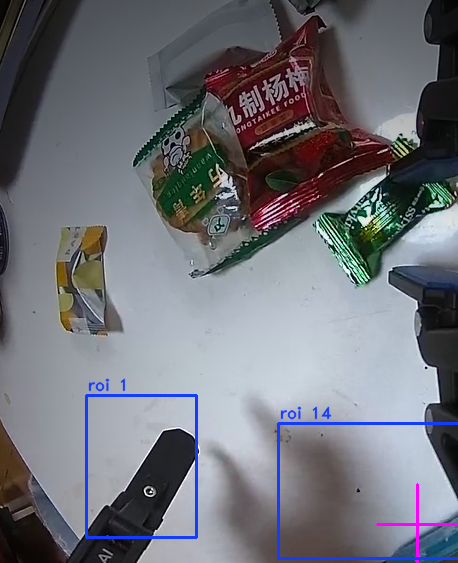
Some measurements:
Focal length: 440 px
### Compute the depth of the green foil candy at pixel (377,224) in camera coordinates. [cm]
17.1 centimetres

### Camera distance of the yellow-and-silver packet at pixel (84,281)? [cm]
28.7 centimetres

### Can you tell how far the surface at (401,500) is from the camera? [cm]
19.7 centimetres

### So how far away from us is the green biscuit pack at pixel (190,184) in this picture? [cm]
20.7 centimetres

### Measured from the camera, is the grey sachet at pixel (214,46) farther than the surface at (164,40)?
no

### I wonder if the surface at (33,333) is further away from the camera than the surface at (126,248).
yes

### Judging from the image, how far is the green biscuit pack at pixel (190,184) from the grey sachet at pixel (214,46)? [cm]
6.6 centimetres

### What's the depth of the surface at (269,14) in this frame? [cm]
17.6 centimetres

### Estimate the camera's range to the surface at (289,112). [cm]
15.7 centimetres

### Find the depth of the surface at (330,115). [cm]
16.7 centimetres

